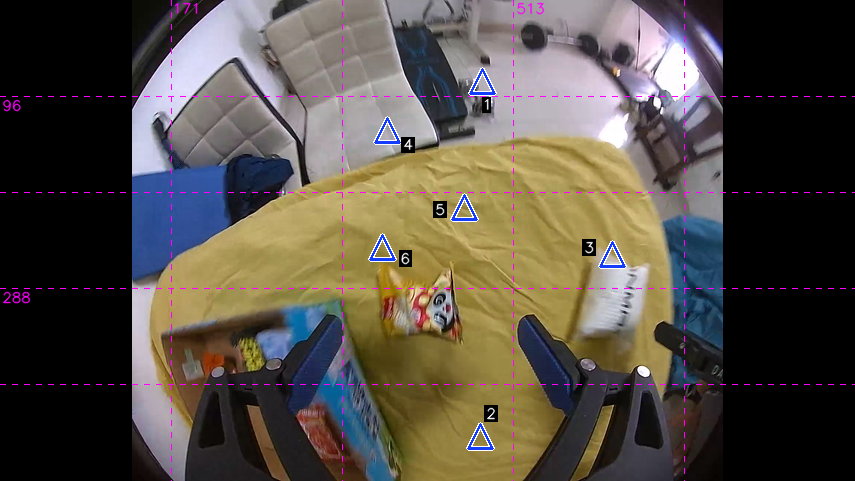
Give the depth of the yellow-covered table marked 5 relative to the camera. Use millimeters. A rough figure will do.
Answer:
234 mm
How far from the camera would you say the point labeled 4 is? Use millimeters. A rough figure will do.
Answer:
596 mm
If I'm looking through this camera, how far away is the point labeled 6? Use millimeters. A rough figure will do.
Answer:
230 mm
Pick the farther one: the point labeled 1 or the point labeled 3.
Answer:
The point labeled 1
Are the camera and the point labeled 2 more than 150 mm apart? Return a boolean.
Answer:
True
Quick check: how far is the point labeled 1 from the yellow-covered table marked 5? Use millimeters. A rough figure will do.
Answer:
1425 mm
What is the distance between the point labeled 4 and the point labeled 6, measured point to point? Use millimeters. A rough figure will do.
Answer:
521 mm
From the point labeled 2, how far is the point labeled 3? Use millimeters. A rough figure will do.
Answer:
282 mm
